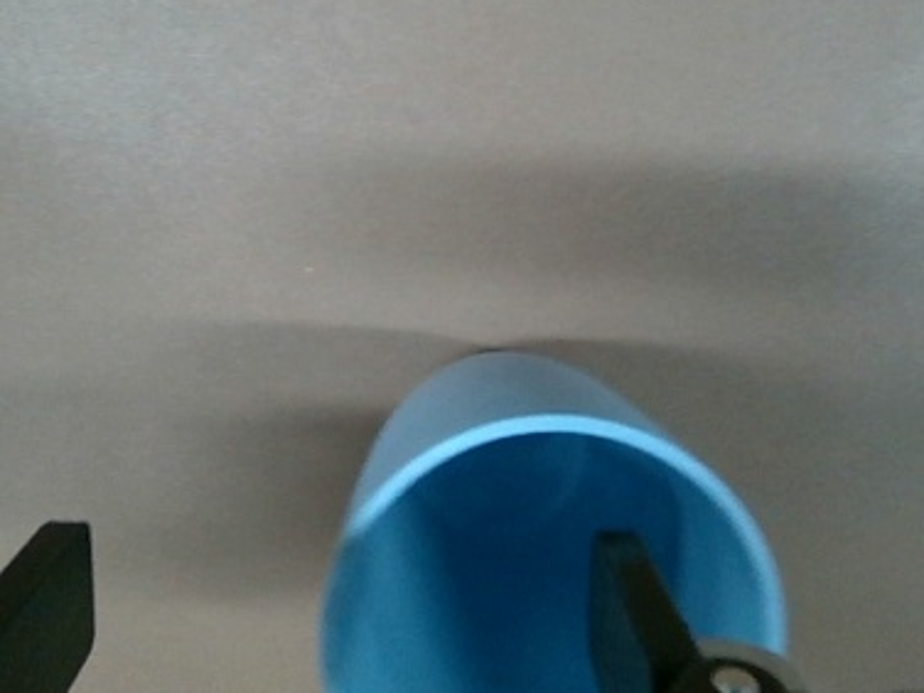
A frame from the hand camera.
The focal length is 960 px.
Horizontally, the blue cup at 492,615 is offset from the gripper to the right.
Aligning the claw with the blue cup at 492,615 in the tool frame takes 32 mm to the right and 36 mm down.
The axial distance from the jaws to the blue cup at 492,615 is 62 mm.
